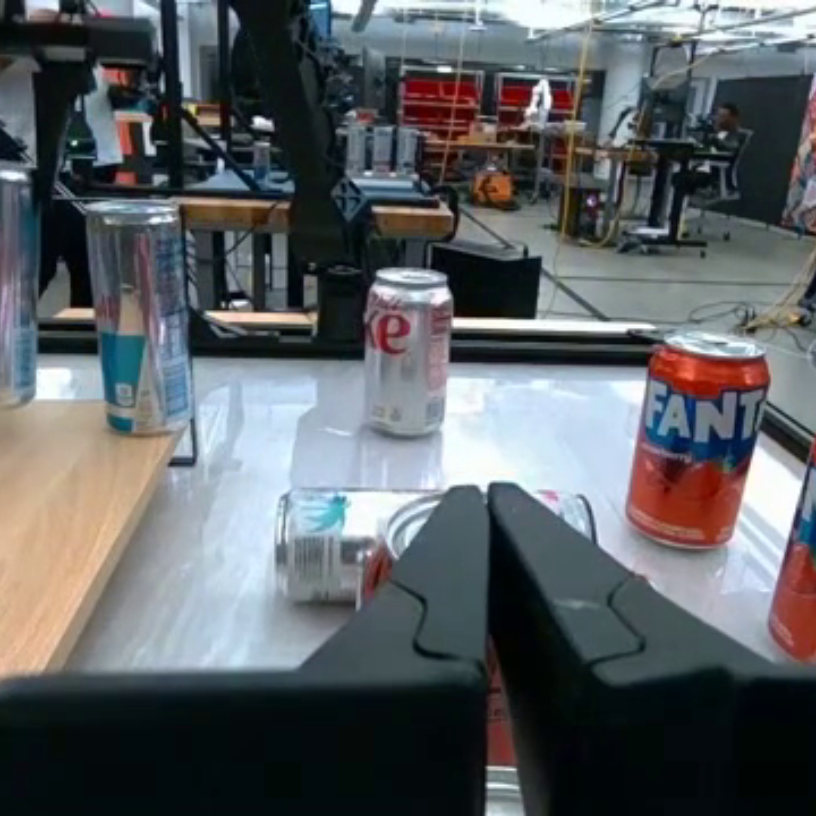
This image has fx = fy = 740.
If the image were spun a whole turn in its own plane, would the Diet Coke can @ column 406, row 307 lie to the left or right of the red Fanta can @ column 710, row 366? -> left
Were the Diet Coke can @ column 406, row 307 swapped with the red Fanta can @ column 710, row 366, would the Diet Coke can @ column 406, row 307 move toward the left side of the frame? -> no
